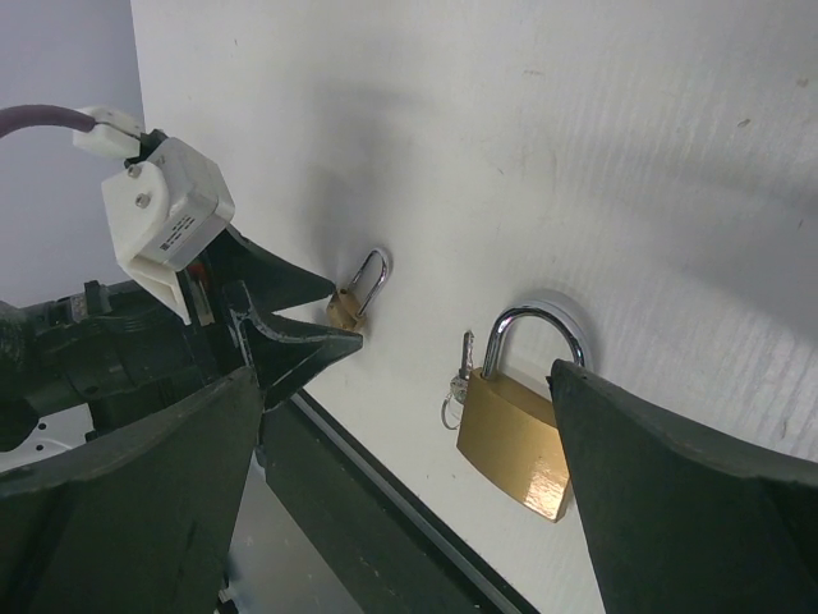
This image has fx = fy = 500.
Is the small lock at column 345, row 308 on the left or right of the gripper as seen in the photo? left
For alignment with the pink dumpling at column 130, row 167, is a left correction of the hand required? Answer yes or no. Not visible.
Is the big lock at column 517, row 440 positioned less than 5 cm from the arm's fingertips? Answer yes or no. No.
